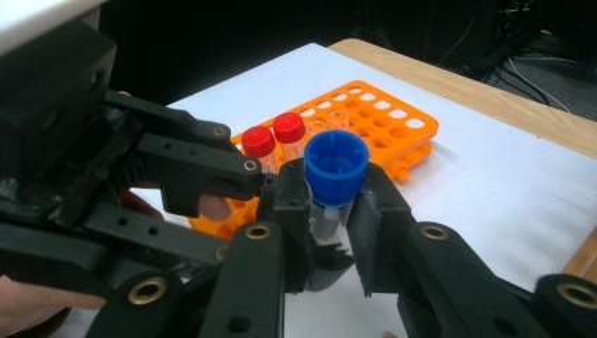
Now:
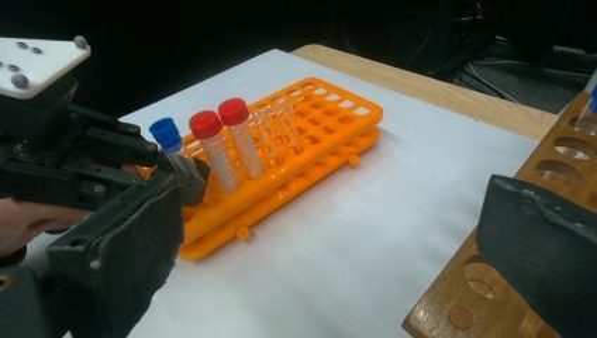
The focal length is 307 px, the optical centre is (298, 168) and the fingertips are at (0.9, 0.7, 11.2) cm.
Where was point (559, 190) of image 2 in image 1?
out of view
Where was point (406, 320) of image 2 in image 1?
out of view
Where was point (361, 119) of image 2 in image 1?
[415, 132]
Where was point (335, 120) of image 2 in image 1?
[387, 132]
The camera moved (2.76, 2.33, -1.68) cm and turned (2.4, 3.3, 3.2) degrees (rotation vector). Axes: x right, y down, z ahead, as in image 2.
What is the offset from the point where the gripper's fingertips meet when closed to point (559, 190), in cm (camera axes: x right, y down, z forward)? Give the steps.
Same point in image 1: out of view, so can't triangulate
Depth ≈ 17.1 cm
Right of the camera ≈ 14.7 cm
Down from the camera ≈ 1.3 cm
From the fingertips = (right, down, depth) - fingertips = (14.7, 1.3, 17.1) - (0.9, 0.7, 11.2) = (13.8, 0.6, 5.9) cm
Between the fingers? no
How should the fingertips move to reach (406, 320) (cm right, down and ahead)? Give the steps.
Same point in image 1: out of view, so can't triangulate
Depth ≈ 13.4 cm
Right of the camera = (x - centre x) * depth / focal length = (406 - 298) * 13.4 / 307 = 4.7 cm
Down from the camera = (y - centre y) * depth / focal length = (320 - 168) * 13.4 / 307 = 6.6 cm
From the fingertips = (right, down, depth) - fingertips = (4.7, 6.6, 13.4) - (0.9, 0.7, 11.2) = (3.8, 5.9, 2.2) cm
Between the fingers? no
